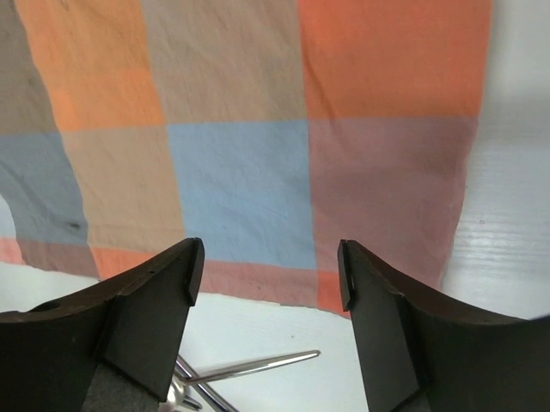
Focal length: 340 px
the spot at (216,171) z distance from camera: 23.6 centimeters
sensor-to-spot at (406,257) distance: 20.8 centimeters
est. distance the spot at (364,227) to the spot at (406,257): 3.2 centimeters
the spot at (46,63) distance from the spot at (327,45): 20.8 centimeters
